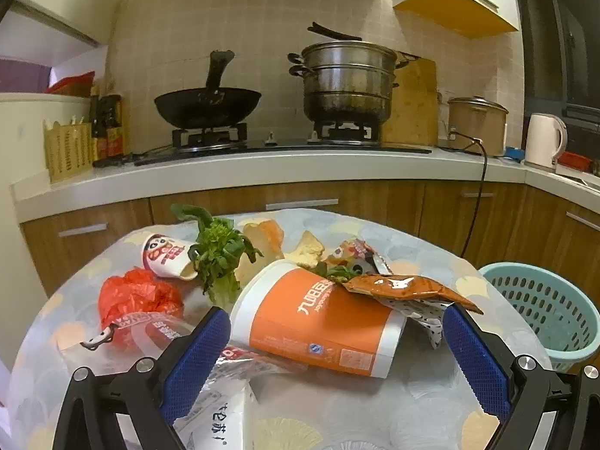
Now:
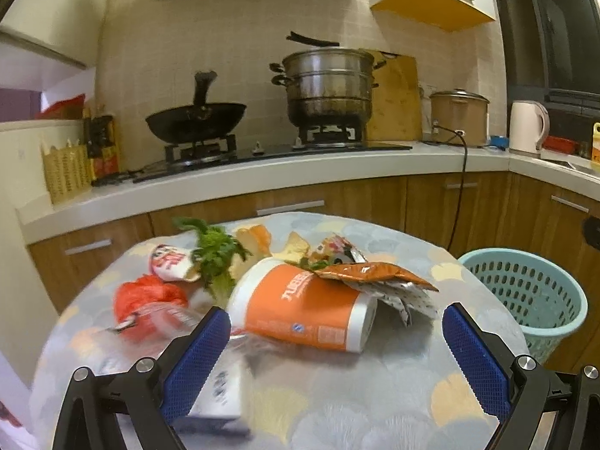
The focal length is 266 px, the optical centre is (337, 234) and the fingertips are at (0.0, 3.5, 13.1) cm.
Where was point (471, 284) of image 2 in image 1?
[497, 301]
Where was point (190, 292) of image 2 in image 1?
[186, 293]
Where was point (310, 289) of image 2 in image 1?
[332, 303]
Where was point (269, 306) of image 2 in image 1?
[281, 319]
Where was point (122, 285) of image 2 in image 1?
[110, 279]
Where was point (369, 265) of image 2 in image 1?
[403, 279]
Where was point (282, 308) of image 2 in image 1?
[297, 323]
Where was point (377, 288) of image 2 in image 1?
[411, 306]
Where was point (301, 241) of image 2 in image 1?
[315, 241]
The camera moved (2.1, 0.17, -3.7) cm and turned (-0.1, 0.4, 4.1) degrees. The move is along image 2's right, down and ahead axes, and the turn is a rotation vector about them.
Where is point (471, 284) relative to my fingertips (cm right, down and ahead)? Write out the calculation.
Same point in image 1: (497, 301)
Lens distortion: too large to triangulate
Depth by eye ≈ 30.3 cm
Right of the camera ≈ 17.1 cm
Down from the camera ≈ 6.3 cm
Offset = (right, down, depth) - fingertips = (17.1, 6.3, 30.3) - (0.0, 3.5, 13.1) = (17.1, 2.8, 17.2) cm
Would the fingertips close on that exact spot? no
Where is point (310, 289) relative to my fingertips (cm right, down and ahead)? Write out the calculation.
Same point in image 1: (332, 303)
Lens distortion: small
Corrected for the turn = (332, 303) rotated by (0.1, -0.4, -4.1) degrees = (335, 303)
Shift in x = 335 - 310 = 25 px
Pixels from centre = 335 - 337 = -2 px
Depth = (focal length · move right - pixels from centre · move ahead) / shift = (266 · 2.1 - (-2) · (-3.7)) / 25 = (558.6 - 7.4) / 25 = 551.2 / 25 = 22.0 cm
Right of the camera = (x - centre x) · depth / focal length = (310 - 337) · 22.0 / 266 = -2.2 cm
Down from the camera = (y - centre y) · depth / focal length = (289 - 234) · 22.0 / 266 = 4.5 cm
Offset = (right, down, depth) - fingertips = (-2.2, 4.5, 22.0) - (0.0, 3.5, 13.1) = (-2.2, 1.0, 8.9) cm
Would the fingertips close on that exact spot? no
